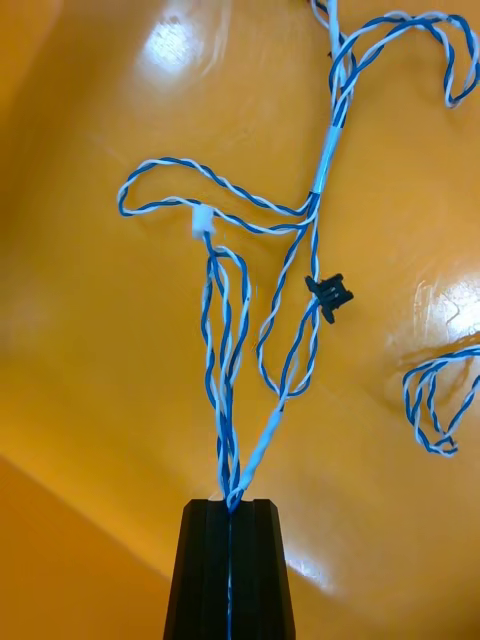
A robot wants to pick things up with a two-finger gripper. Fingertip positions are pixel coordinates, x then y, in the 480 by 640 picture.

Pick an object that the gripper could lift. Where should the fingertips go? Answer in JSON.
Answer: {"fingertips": [[228, 258], [254, 184]]}

